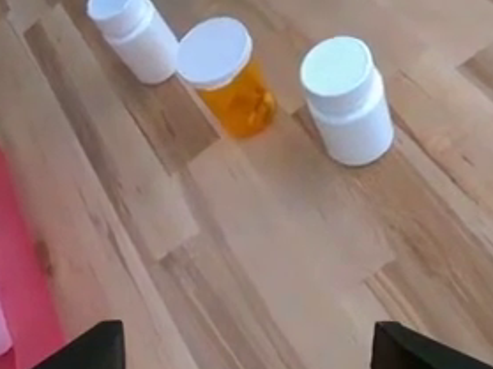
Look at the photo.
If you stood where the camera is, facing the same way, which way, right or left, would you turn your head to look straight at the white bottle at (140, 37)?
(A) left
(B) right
A
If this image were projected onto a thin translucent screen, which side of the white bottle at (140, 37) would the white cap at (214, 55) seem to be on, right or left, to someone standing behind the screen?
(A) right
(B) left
B
